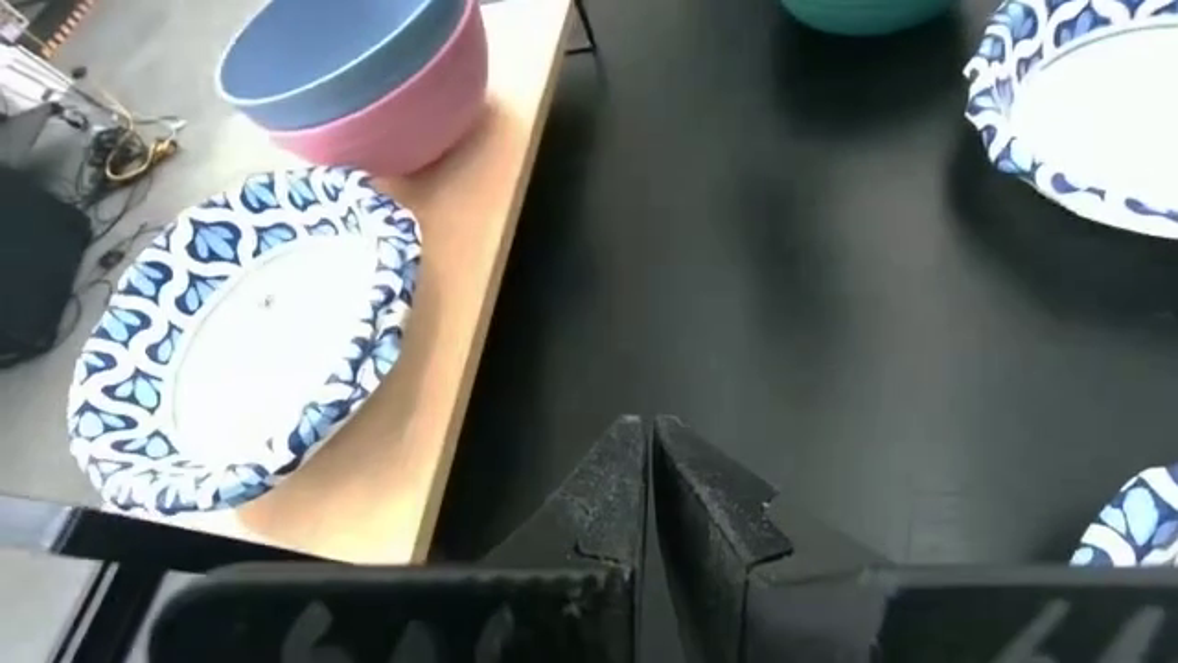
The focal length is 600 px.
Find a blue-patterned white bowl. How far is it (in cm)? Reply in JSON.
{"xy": [243, 347], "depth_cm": 33.2}
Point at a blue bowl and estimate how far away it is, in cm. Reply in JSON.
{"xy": [321, 56], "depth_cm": 36.8}
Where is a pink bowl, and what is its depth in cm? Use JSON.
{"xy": [391, 139], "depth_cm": 31.0}
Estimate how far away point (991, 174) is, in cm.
30.5
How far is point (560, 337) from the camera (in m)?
0.336
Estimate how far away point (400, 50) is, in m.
0.278
